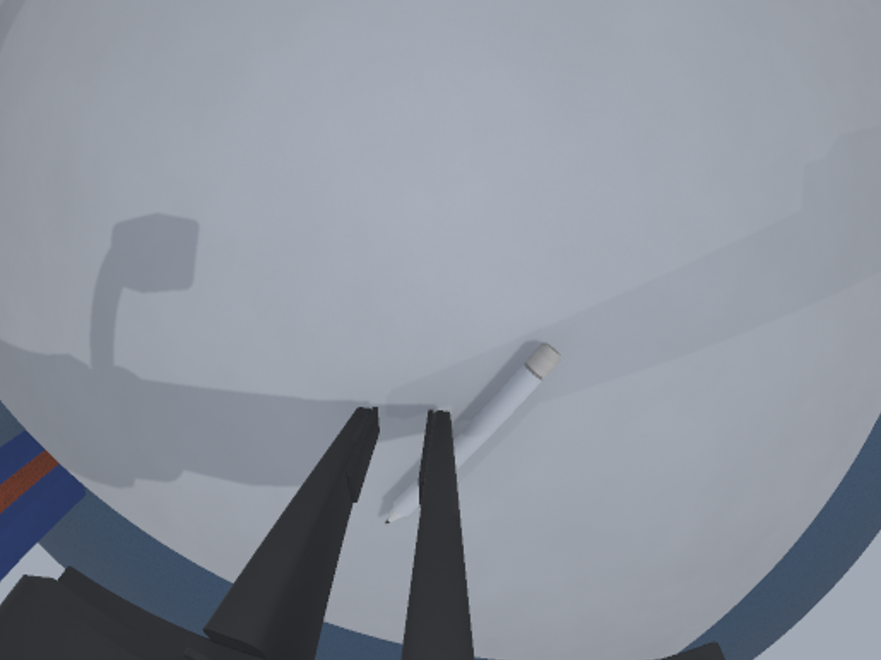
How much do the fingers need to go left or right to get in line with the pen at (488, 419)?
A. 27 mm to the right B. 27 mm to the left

A

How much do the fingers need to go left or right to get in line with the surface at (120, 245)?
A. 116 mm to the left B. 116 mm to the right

A

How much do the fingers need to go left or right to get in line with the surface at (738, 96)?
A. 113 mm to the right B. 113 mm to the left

A

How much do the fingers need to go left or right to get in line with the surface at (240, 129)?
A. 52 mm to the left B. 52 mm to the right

A

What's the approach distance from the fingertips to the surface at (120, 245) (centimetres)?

0.8 cm

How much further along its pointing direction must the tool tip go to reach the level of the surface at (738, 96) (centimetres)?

0.7 cm

